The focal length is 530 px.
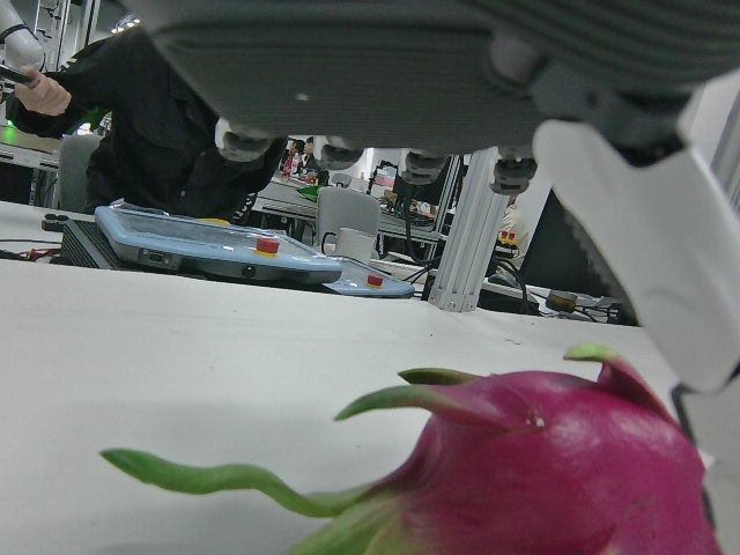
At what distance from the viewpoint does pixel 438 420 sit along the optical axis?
0.635 ft

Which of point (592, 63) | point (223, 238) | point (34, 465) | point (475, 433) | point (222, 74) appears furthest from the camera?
point (223, 238)

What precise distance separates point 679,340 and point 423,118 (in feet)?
0.178

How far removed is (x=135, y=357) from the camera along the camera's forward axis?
1.151 feet

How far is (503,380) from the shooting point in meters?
0.192

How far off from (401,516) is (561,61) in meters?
0.146

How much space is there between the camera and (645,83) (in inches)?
2.61

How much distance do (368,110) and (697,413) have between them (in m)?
0.070

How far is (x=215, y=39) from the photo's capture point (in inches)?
3.14

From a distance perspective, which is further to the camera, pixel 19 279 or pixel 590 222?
pixel 19 279

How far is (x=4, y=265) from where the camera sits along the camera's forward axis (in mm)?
452

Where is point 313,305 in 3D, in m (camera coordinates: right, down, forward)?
(-0.063, 0.033, 0.583)

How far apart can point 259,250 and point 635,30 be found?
2.110 ft

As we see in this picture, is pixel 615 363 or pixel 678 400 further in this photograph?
pixel 615 363

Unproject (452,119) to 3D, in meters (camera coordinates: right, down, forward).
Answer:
(0.014, -0.028, 0.095)

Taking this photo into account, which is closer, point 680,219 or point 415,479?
point 680,219

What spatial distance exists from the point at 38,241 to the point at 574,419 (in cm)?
88.8

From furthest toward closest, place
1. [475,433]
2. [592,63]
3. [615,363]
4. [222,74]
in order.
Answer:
[615,363] > [475,433] > [222,74] > [592,63]

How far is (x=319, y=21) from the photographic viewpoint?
0.251 ft

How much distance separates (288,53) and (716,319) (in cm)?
7.2

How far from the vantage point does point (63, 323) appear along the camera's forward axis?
0.373m

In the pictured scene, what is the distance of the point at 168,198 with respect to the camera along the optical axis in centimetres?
124.8

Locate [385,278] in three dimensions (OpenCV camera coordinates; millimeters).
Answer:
(28, 6, 1079)
